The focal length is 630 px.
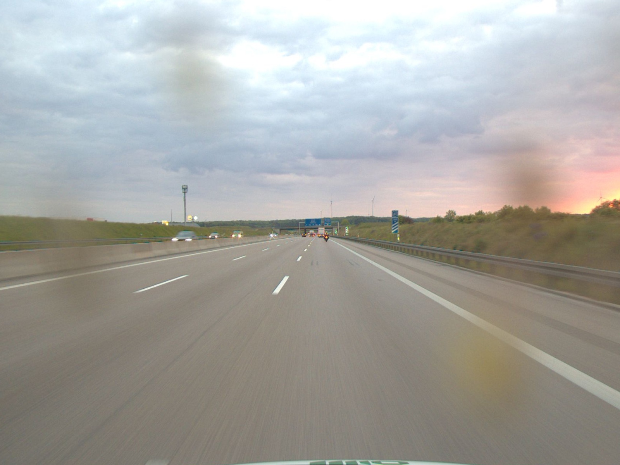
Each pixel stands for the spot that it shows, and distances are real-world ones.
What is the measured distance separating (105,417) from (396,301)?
9292 mm

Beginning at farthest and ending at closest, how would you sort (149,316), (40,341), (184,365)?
(149,316)
(40,341)
(184,365)

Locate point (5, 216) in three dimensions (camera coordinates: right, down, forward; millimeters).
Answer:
(-33931, -1701, 70707)

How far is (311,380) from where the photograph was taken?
6443mm

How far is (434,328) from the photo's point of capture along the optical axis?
32.3ft

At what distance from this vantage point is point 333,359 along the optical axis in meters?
7.39

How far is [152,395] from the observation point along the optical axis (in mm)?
5880

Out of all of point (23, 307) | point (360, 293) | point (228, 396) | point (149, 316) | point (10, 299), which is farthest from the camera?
point (360, 293)

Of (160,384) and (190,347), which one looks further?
(190,347)

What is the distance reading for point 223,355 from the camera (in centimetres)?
762

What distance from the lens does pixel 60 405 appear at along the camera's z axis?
5.53m

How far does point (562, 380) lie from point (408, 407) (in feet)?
6.45

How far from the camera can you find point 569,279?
16429mm

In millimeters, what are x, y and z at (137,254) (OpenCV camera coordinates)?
(-8996, 1095, 32900)

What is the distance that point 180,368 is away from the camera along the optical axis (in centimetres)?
695

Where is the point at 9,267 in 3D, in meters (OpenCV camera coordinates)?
(-9.18, 1.04, 19.37)

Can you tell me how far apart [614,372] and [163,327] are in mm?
6445

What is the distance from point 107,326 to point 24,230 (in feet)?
221

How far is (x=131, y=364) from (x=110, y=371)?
398 millimetres

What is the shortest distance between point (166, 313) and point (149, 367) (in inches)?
182

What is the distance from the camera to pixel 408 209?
2439 inches

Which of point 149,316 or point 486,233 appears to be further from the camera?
point 486,233

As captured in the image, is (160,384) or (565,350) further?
(565,350)
